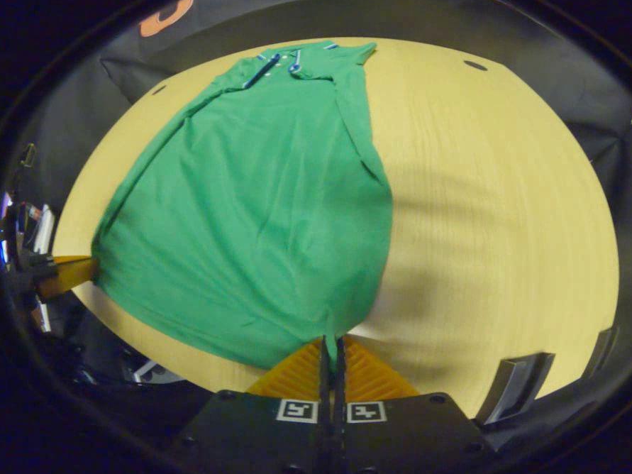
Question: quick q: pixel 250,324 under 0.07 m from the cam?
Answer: no

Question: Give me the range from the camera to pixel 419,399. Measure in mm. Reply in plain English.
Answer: The range from the camera to pixel 419,399 is 58 mm.

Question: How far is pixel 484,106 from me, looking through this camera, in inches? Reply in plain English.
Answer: The z-distance from the camera to pixel 484,106 is 7.6 in.

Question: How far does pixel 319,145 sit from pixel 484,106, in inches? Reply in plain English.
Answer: The distance separating pixel 484,106 and pixel 319,145 is roughly 9.7 in.

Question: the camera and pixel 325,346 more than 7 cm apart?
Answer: yes

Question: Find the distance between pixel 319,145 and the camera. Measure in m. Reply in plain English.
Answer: In camera coordinates, pixel 319,145 has a depth of 0.196 m.

